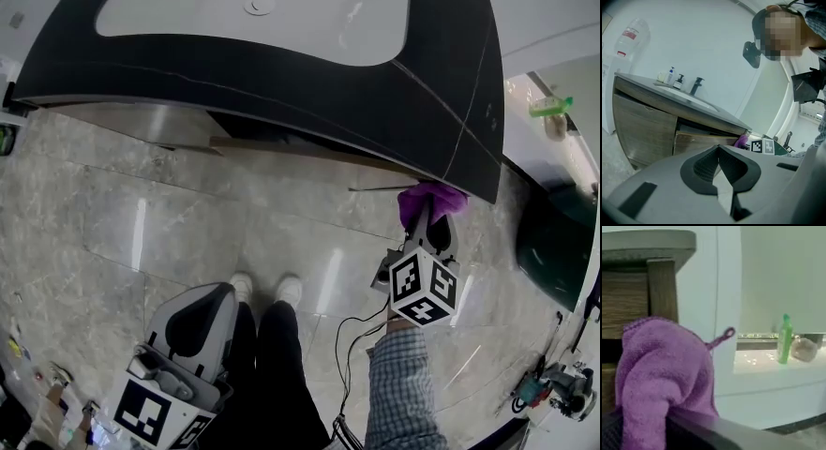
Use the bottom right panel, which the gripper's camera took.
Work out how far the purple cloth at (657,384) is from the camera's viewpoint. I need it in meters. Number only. 0.092
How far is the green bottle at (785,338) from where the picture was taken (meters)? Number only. 0.860
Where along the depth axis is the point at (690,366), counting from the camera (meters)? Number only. 0.104
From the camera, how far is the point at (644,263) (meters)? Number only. 0.094
